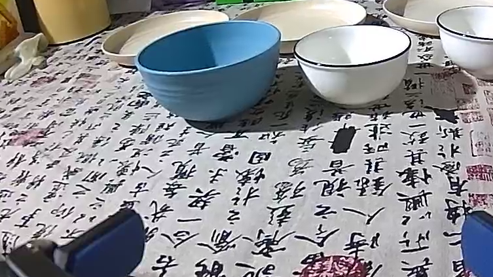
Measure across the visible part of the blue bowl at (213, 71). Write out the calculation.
Actual size ≈ 13.0 cm
Opposite edges: (144, 83), (277, 63)
Size in pixels = √((277 - 144)² + (83 - 63)²) = 134 px
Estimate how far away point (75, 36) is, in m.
0.842
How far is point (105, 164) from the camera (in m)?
0.436
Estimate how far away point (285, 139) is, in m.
0.447
